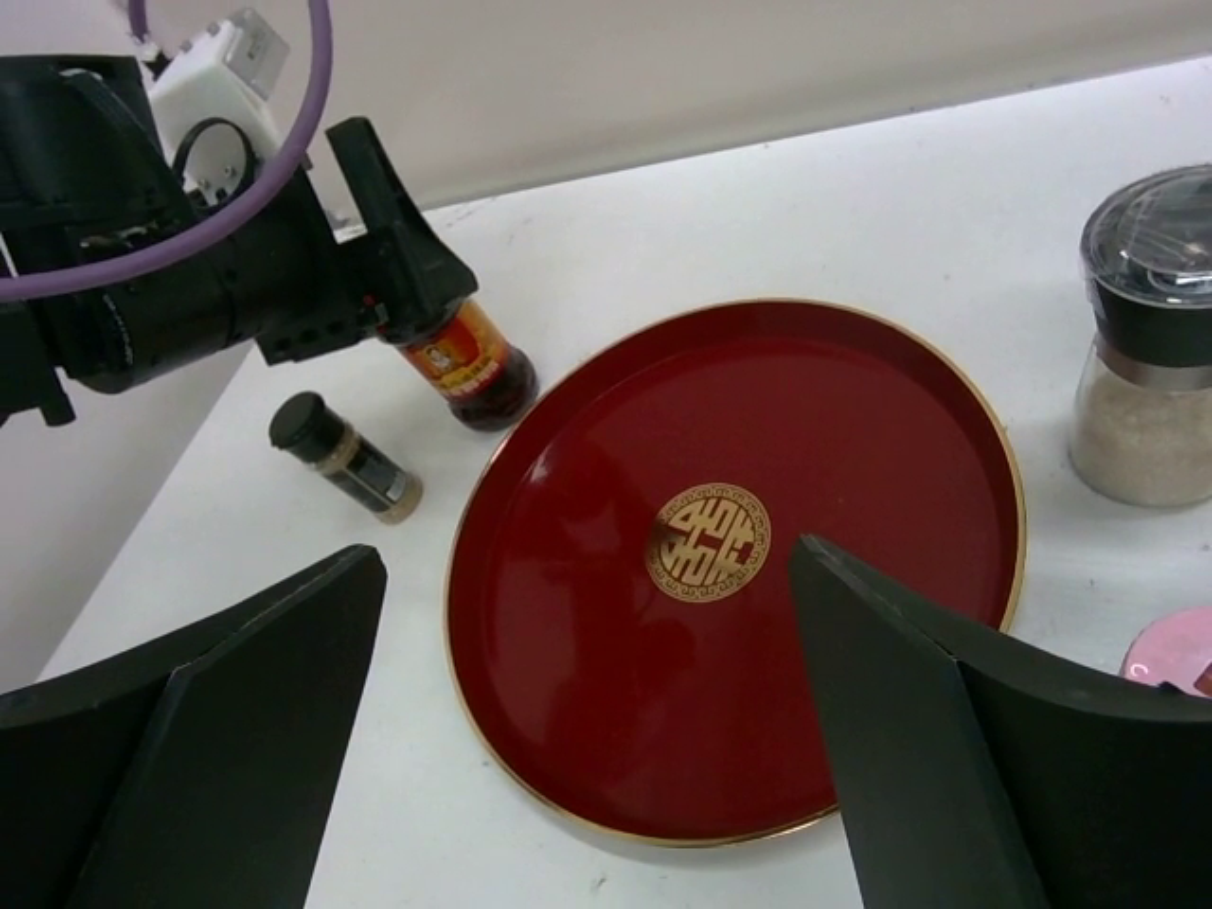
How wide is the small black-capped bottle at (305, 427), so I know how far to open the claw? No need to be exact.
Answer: 3 cm
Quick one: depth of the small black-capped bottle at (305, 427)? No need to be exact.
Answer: 44 cm
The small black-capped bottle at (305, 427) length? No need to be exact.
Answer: 11 cm
